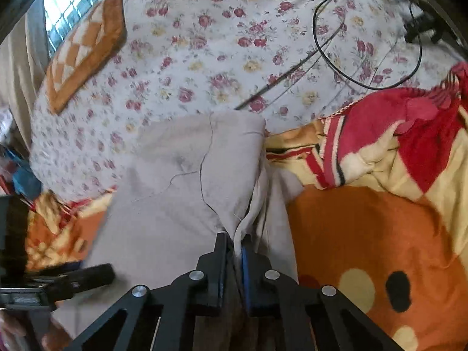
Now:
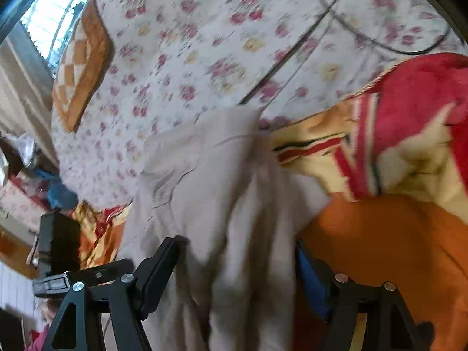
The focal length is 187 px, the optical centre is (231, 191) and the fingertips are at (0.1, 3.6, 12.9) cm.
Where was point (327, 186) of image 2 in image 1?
[301, 180]
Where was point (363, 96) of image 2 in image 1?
[333, 118]
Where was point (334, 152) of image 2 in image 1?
[306, 157]
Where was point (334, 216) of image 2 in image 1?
[307, 200]
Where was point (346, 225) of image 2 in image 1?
[317, 205]
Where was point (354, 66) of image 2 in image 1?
[329, 96]
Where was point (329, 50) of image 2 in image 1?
[312, 81]
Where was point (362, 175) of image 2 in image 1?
[329, 172]
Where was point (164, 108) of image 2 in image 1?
[159, 105]
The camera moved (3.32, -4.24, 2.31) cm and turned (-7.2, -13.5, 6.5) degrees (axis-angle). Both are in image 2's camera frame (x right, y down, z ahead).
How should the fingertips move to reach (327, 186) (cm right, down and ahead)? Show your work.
In image 1: (301, 180)
Lens distortion: noticeable, but triangulation still works here
With the camera's turn undone = (301, 180) rotated by (7.2, 13.5, -6.5) degrees = (356, 141)
Disparity in y = 141 - 186 = -45 px
Pixels from centre = 141 - 191 = -50 px
Depth = (focal length × move down - pixels from centre × move ahead) / disparity = (187 × (-4.24) - (-50) × 2.31) / (-45) = (-792.88 - (-115.5)) / (-45) = -677.38 / (-45) = 15.1 cm
Right of the camera ≈ 8.6 cm
Down from the camera ≈ -0.4 cm
Offset = (right, down, depth) - fingertips = (8.6, -0.4, 15.1) - (0.1, 3.6, 12.9) = (8.5, -4.0, 2.2) cm
Between the fingers? no
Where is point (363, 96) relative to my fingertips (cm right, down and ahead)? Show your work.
In image 1: (333, 118)
Lens distortion: too large to triangulate
Depth ≈ 13.1 cm
Right of the camera ≈ 13.0 cm
Down from the camera ≈ -9.3 cm
Offset = (right, down, depth) - fingertips = (13.0, -9.3, 13.1) - (0.1, 3.6, 12.9) = (12.9, -12.9, 0.2) cm
Between the fingers? no
